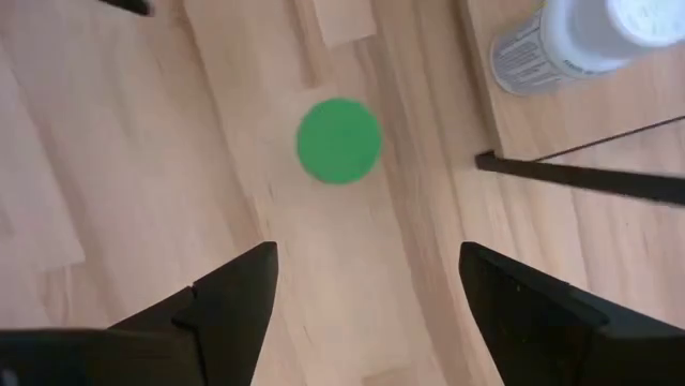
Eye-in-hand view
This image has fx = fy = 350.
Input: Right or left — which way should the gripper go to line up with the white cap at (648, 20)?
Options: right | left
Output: right
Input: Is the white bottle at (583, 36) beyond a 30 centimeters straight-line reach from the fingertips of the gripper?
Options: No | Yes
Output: No
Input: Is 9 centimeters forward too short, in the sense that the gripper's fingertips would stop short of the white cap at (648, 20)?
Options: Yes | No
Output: No
